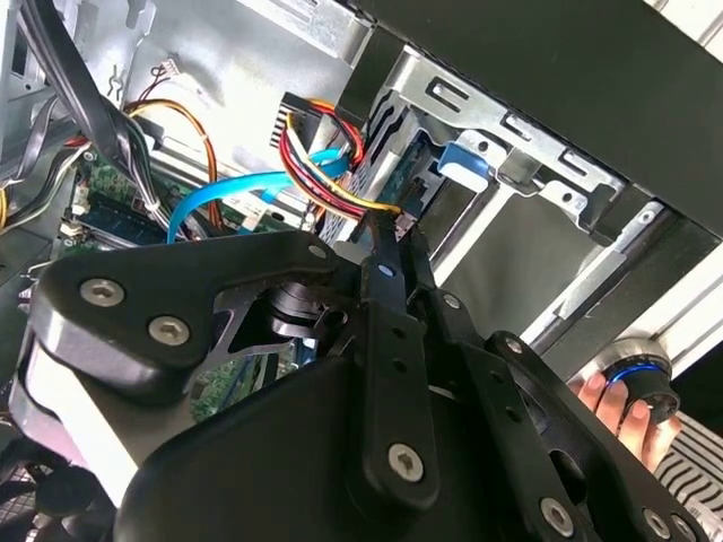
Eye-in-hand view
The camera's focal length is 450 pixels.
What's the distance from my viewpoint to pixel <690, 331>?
About 0.40 metres.

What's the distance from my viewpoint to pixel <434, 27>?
About 0.11 metres.

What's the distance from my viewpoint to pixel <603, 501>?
About 0.08 metres.

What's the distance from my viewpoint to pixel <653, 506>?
About 0.08 metres.

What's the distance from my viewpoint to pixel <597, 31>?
About 0.11 metres.

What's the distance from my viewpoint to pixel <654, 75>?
About 0.12 metres.

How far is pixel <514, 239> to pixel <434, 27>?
About 0.16 metres.

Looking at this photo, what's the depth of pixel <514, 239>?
About 0.24 metres.

